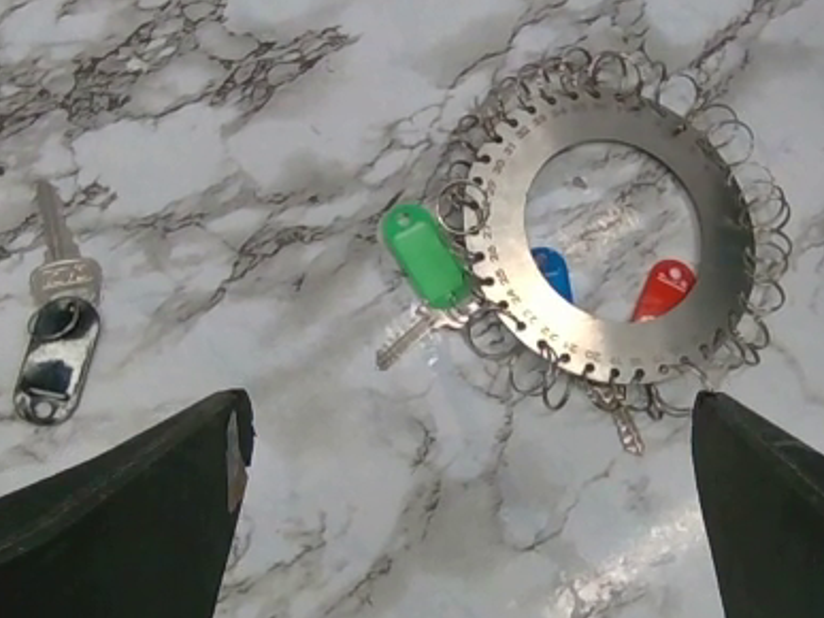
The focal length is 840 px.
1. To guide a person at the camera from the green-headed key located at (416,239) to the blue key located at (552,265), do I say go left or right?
right
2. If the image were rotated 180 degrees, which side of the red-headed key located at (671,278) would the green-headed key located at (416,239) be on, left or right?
right
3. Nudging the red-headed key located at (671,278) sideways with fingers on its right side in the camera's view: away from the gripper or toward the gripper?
toward the gripper
